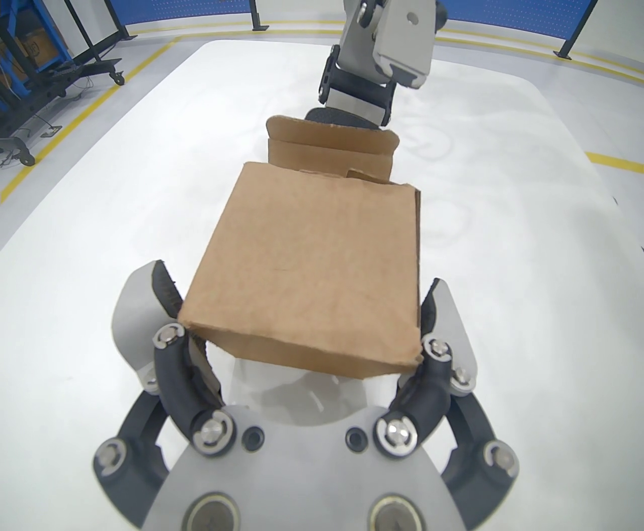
Query: Could you estimate how much farther the surface at (x=531, y=306) is from the camera than the surface at (x=140, y=282)?
[1] 8.0 cm
[2] 15.5 cm
Result: [1] 8.0 cm
Query: Tell me the distance from the viewpoint to the surface at (x=336, y=94).
[1] 15.3 cm
[2] 8.1 cm
Result: [1] 15.3 cm
Query: Work out how far the surface at (x=318, y=324) is from the camera's viewpoint.
[1] 7.9 cm
[2] 14.5 cm
Result: [1] 7.9 cm
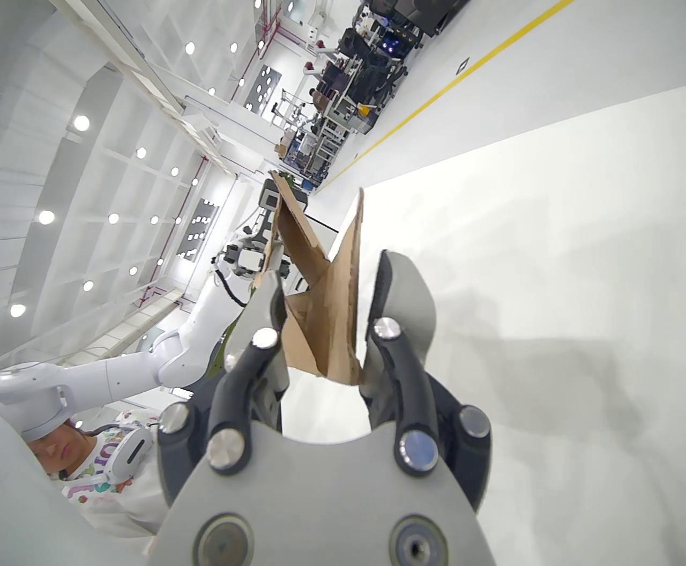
Query: Could you estimate how much farther the surface at (x=68, y=336) is from the camera than the surface at (x=117, y=64)?
[1] 157.1 cm
[2] 276.7 cm
Result: [1] 157.1 cm
Query: Tell me the distance from the viewpoint to the surface at (x=193, y=45).
[1] 228.8 cm
[2] 370.7 cm
Result: [2] 370.7 cm
Query: Work out how far the surface at (x=155, y=47) is from the camera's viewpoint.
[1] 591.1 cm
[2] 81.4 cm
[3] 305.3 cm
[4] 157.6 cm
Result: [3] 305.3 cm
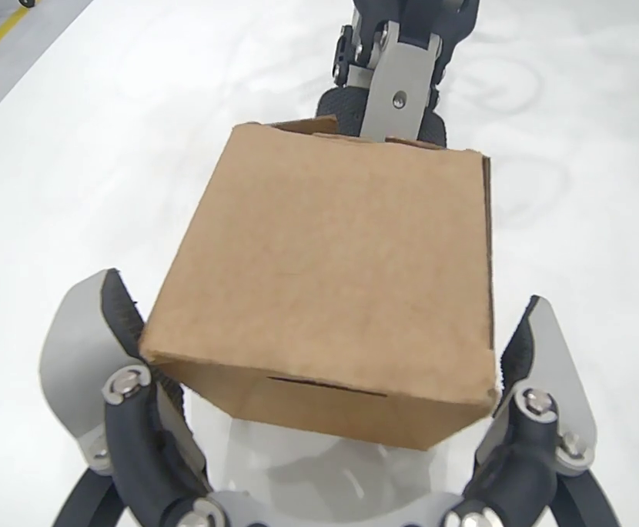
Query: Could you estimate how much farther the surface at (x=105, y=68) is from the camera than the surface at (x=199, y=319)?
[1] 31.2 cm
[2] 21.1 cm
Result: [2] 21.1 cm
Query: Tell me the distance from the viewpoint to the surface at (x=158, y=250).
[1] 20.0 cm
[2] 30.8 cm
Result: [1] 20.0 cm
Query: Work out how far the surface at (x=506, y=439) is from the camera's viewpoint.
[1] 7.5 cm
[2] 0.8 cm
[3] 1.7 cm
[4] 3.6 cm
Result: [1] 7.5 cm
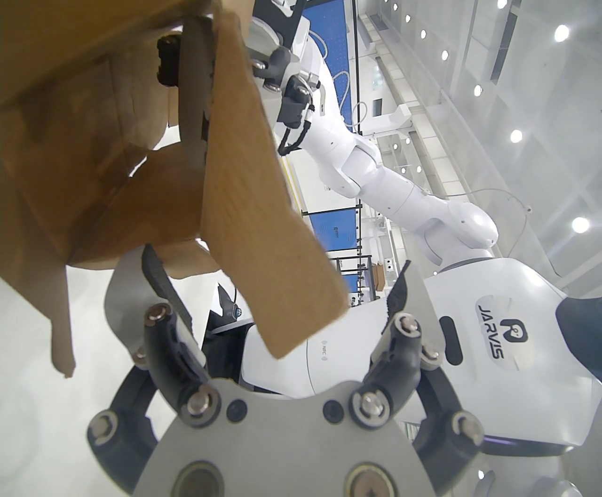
Query: Could you estimate how much farther the surface at (x=411, y=131) is from the camera than the surface at (x=119, y=289)?
[1] 919.0 cm
[2] 506.2 cm
[3] 1668.8 cm
Result: [2] 506.2 cm
Query: Tell me the distance from the viewpoint to the surface at (x=305, y=193).
[1] 256.4 cm
[2] 386.5 cm
Result: [2] 386.5 cm
Query: Work out how far the surface at (x=468, y=140) is from the camera's viewpoint.
[1] 200.2 cm
[2] 400.2 cm
Result: [2] 400.2 cm
